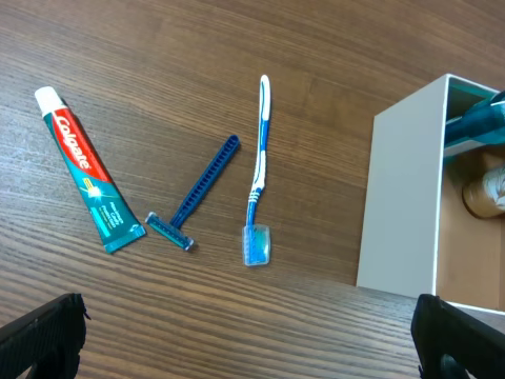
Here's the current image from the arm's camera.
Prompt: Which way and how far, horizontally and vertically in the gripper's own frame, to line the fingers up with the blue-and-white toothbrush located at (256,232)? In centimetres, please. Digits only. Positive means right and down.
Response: [0.5, 10.1]

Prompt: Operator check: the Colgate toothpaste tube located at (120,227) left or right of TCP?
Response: left

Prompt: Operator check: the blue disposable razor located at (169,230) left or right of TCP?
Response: left

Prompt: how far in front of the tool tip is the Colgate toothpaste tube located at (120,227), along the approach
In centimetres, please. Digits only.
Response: 17.1

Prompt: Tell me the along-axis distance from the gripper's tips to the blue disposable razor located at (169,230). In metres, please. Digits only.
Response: 0.178

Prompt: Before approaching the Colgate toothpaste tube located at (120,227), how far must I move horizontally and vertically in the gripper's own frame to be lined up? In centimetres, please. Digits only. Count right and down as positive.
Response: [-10.8, 8.1]

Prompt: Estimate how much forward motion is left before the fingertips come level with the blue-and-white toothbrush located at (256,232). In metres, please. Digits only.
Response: 0.195

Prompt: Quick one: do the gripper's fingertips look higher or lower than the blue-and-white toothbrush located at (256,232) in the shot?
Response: lower

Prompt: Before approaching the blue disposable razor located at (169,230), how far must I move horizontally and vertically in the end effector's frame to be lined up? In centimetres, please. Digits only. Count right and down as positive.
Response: [-6.9, 8.7]

